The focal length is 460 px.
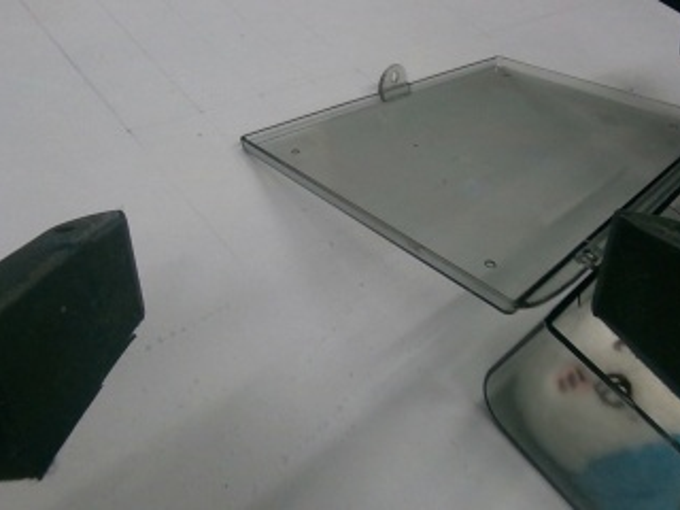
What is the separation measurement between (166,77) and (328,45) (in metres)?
0.091

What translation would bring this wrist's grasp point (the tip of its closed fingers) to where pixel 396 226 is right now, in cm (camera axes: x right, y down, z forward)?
(1.6, -0.6, 6.9)

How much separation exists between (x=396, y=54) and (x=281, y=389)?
205 millimetres

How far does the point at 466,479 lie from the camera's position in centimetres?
12.7

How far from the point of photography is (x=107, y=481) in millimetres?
107

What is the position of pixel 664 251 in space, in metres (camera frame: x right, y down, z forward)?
(0.044, 0.000, 0.062)

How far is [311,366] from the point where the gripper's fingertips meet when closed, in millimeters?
49

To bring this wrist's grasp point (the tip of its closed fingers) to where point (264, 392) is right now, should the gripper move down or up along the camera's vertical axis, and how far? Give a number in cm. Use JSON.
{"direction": "down", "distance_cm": 4.3}

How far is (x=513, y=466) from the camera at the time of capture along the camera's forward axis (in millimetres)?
133

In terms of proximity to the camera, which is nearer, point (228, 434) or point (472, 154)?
point (228, 434)

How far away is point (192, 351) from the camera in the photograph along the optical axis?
0.131m

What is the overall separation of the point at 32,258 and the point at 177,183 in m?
0.111

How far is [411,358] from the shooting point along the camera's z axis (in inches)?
5.75

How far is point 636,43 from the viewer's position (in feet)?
1.200

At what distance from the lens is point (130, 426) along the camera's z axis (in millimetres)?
115

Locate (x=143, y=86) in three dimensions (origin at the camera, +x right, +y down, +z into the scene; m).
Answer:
(-0.083, -0.071, 0.194)

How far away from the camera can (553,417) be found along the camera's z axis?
0.403 ft

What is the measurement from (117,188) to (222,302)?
0.058 metres

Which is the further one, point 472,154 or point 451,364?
point 472,154

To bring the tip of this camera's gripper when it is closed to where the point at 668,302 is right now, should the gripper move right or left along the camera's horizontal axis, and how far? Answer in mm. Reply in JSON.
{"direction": "right", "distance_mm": 39}

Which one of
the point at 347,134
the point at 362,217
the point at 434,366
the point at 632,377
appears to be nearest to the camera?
the point at 632,377

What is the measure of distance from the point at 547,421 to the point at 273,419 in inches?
2.94

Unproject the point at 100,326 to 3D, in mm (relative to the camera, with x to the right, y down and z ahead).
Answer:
(-35, 11, 68)

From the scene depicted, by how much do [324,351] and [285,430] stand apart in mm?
26

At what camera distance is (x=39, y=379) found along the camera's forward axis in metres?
0.056

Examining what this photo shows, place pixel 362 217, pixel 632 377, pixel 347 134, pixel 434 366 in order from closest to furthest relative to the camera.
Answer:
pixel 632 377
pixel 434 366
pixel 362 217
pixel 347 134

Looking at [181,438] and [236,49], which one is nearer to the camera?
[181,438]
